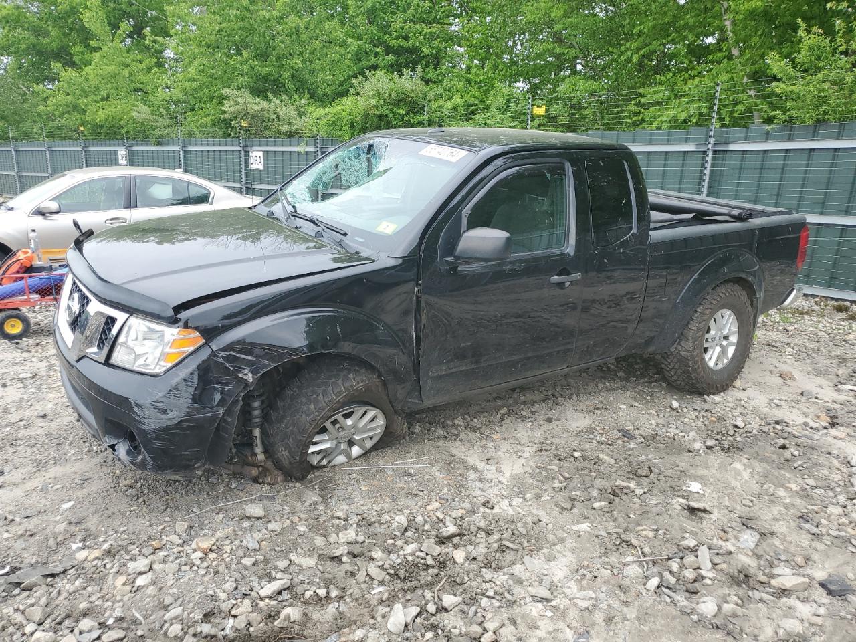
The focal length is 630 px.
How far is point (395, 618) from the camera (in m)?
2.57
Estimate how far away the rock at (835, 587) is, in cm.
292.0
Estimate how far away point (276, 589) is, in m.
2.71
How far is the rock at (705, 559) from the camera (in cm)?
304.9
